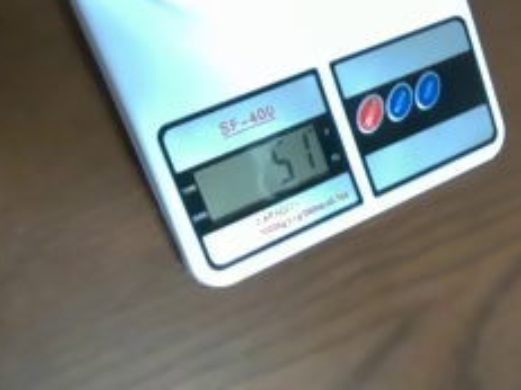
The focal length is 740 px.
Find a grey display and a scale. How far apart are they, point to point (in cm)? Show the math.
Grey display: at (265, 172), depth ≈ 27.3 cm
Scale: at (289, 59), depth ≈ 27.4 cm
Difference across the image ≈ 4.3 cm
Depth difference = 27.4 - 27.3 = 0.1 cm
Distance = √(difference across the image² + depth difference²) = √(4.3² + 0.1²) = 4.3 cm
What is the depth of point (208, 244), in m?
0.265
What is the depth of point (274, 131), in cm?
27.3
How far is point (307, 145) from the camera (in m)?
0.280
